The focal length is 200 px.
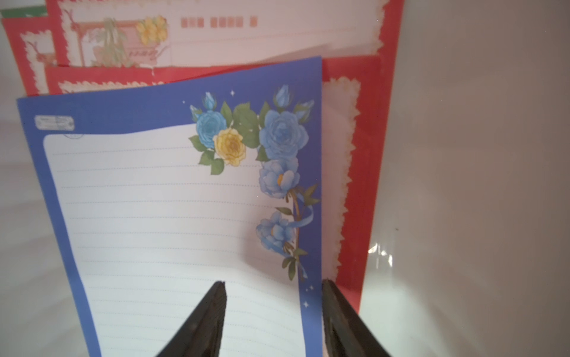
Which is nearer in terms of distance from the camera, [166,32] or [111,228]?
[166,32]

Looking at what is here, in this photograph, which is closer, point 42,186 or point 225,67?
point 225,67

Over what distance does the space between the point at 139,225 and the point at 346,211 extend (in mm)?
116

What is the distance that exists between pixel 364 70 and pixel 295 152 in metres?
0.043

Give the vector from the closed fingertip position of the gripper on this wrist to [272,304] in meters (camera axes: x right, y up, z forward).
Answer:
(-0.002, -0.022, 0.028)

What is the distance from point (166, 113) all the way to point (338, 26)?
8.5cm

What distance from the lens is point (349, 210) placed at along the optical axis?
0.335 ft

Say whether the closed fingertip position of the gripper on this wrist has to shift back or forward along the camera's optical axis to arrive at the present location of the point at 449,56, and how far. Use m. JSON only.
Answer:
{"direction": "back", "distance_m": 0.019}

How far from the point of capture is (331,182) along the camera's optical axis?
0.100m

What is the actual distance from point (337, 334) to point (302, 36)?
109 mm

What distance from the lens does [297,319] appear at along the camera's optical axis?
4.79 inches

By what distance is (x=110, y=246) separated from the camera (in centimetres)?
12.2

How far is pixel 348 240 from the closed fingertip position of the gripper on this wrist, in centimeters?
4.4

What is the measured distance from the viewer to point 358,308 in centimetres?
11.2

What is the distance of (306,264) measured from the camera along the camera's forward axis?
113 millimetres

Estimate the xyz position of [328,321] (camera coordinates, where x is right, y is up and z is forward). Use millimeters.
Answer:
(22, -57, 84)

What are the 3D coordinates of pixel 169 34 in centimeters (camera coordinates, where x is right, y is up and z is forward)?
(-4.9, 6.1, 9.1)

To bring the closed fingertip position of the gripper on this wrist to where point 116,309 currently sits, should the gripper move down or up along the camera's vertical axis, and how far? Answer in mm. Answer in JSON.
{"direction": "down", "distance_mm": 32}

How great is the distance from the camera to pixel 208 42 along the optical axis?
0.089 meters

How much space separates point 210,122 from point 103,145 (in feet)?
0.206

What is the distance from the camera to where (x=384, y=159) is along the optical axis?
93mm

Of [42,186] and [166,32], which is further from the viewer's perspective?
[42,186]

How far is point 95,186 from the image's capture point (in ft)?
0.373

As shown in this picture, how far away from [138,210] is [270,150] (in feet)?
0.270

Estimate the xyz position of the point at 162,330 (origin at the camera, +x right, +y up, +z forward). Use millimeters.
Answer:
(-76, -95, 134)
